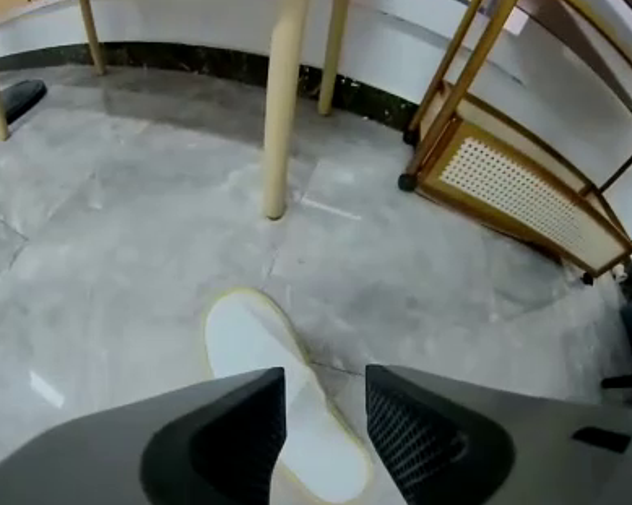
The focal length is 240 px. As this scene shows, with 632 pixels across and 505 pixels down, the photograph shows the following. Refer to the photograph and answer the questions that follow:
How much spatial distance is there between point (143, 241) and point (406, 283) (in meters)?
0.40

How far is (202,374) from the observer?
24.6 cm

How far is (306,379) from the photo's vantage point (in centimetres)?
26.0

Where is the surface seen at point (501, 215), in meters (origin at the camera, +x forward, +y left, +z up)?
(0.450, -0.402, 0.081)

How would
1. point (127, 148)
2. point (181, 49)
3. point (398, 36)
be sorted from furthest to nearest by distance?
point (181, 49) → point (398, 36) → point (127, 148)

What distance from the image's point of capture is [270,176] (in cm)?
32.8

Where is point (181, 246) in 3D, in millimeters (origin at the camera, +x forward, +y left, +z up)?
(325, 191, 9)

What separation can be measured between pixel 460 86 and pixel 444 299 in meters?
0.36

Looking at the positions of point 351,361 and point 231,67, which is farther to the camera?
point 231,67

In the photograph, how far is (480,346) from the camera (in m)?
0.33

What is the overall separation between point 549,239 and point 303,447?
0.66 meters

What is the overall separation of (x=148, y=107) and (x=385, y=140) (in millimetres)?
627

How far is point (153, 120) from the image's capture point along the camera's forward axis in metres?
0.47

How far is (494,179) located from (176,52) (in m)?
0.96

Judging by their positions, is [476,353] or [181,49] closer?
[476,353]

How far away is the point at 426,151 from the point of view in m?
0.43

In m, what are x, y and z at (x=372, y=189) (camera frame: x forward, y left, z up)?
(0.483, -0.116, 0.130)

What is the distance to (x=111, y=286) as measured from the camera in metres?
0.27

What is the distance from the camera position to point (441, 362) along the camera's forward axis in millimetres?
308

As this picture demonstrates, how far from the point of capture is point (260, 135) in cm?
50.9

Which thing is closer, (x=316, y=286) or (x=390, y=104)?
(x=316, y=286)

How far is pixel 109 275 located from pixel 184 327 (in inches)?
5.25

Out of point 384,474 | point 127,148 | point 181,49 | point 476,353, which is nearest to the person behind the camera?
point 384,474
